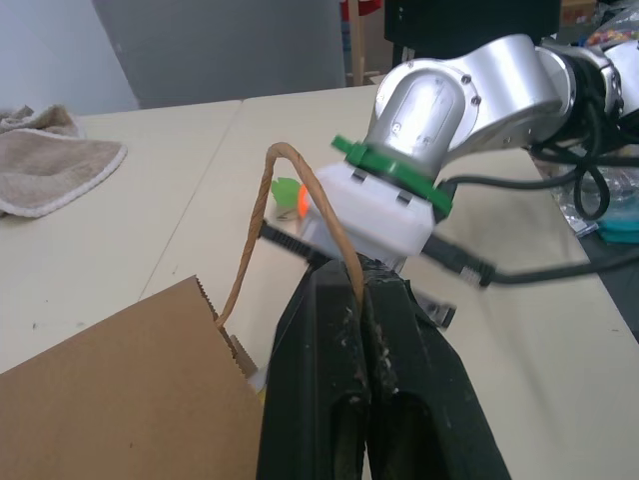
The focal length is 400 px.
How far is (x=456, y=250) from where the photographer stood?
0.175 m

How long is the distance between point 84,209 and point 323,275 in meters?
0.496

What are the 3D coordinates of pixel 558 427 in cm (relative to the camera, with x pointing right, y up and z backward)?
(14.1, -11.0, -23.0)

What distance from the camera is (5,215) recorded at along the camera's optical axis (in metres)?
0.492

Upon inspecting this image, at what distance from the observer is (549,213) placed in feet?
1.163

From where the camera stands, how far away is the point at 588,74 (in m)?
0.229

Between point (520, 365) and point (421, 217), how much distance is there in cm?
16.7

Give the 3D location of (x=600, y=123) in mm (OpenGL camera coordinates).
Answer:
(168, 71, -233)

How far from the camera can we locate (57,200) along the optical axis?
1.591 ft

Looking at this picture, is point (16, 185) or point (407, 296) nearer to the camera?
point (407, 296)

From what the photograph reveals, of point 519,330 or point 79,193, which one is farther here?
point 79,193

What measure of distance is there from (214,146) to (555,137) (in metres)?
0.420

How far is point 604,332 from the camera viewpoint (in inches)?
10.58

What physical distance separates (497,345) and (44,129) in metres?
0.696

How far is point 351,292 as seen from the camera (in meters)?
0.070

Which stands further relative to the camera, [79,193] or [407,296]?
[79,193]

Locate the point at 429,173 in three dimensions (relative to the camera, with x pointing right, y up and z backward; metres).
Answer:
(0.051, 0.032, -0.184)

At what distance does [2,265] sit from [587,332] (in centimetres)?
55.2

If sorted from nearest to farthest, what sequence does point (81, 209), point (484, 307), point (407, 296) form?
point (407, 296) < point (484, 307) < point (81, 209)

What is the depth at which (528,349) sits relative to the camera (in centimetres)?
26.7

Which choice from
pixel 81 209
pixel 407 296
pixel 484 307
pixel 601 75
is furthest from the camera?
pixel 81 209

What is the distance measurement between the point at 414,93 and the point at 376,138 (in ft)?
0.096

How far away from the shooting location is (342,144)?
0.192m
